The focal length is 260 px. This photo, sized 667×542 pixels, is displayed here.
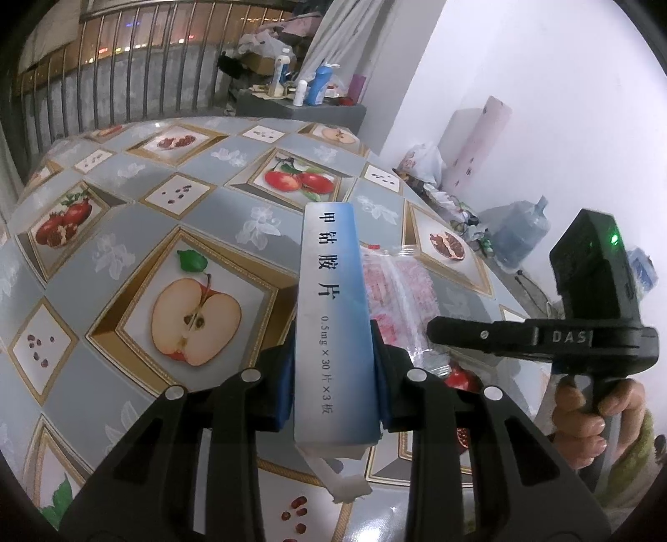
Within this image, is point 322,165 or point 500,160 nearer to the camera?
point 322,165

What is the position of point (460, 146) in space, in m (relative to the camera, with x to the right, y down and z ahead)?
(0.831, -0.788, 1.422)

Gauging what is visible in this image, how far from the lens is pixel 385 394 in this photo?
0.073m

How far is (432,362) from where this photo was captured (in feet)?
0.534

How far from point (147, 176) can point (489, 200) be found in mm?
1732

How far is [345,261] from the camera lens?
4.82 inches

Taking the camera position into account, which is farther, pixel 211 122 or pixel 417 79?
pixel 417 79

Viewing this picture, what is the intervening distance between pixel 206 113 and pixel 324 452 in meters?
2.230

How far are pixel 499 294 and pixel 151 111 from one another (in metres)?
2.419

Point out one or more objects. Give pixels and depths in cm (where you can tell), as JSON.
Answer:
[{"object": "blue medicine box", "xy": [334, 316], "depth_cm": 10.2}, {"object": "water jug", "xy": [521, 233]}, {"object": "railing", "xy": [125, 96]}]

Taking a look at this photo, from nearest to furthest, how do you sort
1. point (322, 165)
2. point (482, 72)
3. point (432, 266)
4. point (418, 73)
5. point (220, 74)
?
point (432, 266), point (322, 165), point (418, 73), point (482, 72), point (220, 74)

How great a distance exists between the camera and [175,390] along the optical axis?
64 mm

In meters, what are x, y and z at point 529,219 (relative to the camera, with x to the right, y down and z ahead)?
(1.054, -0.249, 1.081)

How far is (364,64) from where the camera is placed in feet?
3.727

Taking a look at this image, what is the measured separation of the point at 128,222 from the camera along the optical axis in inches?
7.24

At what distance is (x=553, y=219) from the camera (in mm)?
1112

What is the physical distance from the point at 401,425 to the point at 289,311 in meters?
0.132

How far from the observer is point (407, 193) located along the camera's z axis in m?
0.374
